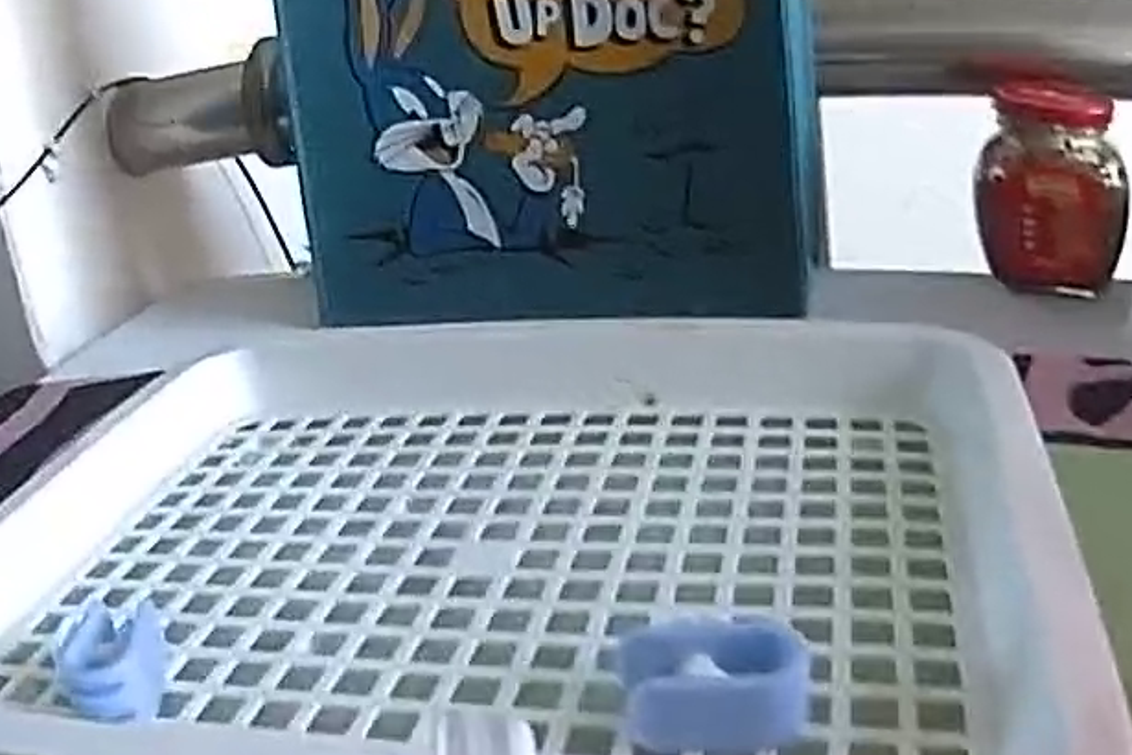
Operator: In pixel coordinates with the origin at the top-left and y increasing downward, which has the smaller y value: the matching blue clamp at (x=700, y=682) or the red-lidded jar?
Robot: the red-lidded jar
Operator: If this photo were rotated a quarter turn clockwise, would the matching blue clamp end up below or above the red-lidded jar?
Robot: above
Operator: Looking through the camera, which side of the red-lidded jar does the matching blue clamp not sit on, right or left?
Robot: right
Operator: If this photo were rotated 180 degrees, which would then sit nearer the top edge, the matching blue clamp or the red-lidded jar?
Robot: the matching blue clamp
